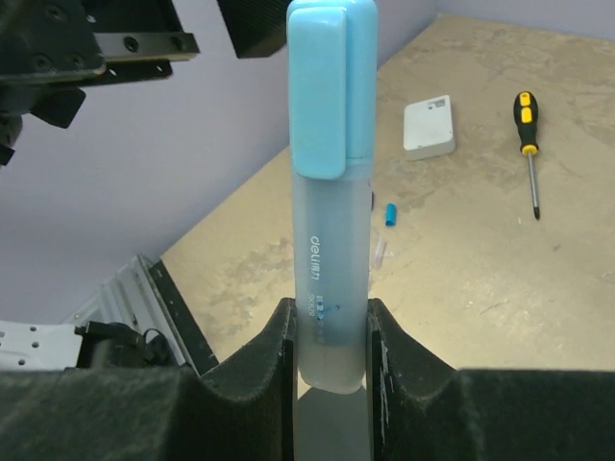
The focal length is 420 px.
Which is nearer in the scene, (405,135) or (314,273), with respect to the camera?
(314,273)

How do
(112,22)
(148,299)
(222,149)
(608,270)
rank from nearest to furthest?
(112,22)
(608,270)
(148,299)
(222,149)

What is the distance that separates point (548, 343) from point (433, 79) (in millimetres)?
476

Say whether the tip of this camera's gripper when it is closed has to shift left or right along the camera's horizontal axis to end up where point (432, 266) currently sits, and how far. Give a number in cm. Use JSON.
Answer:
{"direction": "right", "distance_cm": 13.7}

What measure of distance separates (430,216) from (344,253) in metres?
0.43

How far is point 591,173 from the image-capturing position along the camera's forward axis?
45.6cm

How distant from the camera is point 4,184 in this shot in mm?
587

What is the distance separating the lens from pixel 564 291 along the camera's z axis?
39.4cm

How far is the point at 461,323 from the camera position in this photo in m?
0.42

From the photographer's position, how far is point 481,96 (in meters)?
0.61

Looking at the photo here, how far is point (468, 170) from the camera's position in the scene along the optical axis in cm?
53.8

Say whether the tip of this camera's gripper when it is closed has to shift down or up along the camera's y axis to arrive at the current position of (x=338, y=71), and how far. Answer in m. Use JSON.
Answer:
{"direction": "up", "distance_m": 0.065}

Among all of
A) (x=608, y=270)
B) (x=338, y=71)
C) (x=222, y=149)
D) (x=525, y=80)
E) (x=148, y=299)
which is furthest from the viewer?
(x=222, y=149)

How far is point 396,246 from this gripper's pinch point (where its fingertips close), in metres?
0.39

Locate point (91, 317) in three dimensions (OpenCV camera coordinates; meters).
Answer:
(-0.352, 0.143, 0.707)

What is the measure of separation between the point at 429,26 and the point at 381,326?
32.53 inches

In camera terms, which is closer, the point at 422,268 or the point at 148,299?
the point at 422,268

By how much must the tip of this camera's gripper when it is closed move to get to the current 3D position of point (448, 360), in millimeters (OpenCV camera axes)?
(132, 103, 261)

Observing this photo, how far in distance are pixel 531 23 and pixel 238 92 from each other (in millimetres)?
490

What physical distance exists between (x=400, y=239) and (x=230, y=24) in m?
0.39

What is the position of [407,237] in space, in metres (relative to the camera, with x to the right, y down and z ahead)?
(0.128, 0.009, 0.520)

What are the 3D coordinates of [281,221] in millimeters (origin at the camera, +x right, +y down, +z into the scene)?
(-39, -14, 642)

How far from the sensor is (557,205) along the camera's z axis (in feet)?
1.48

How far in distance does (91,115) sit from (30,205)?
0.506 ft

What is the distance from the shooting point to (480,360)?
394mm

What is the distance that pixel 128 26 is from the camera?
17.8 cm

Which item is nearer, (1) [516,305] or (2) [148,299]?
(1) [516,305]
